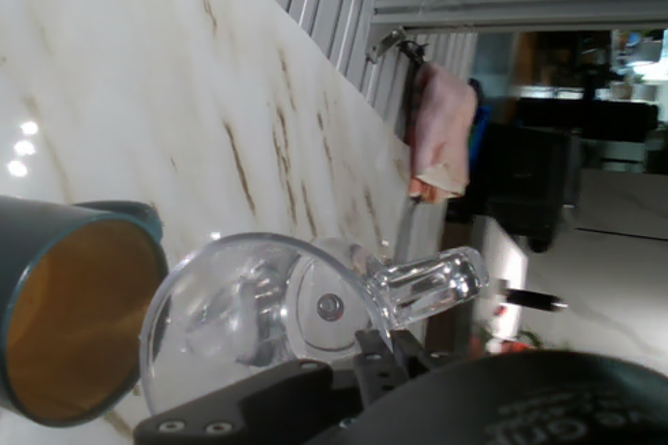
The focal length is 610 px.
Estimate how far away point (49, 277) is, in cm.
30.7
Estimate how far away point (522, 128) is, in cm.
258.6
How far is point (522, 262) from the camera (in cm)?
262.3
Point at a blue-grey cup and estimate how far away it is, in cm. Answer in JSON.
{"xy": [10, 281], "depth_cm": 20.8}
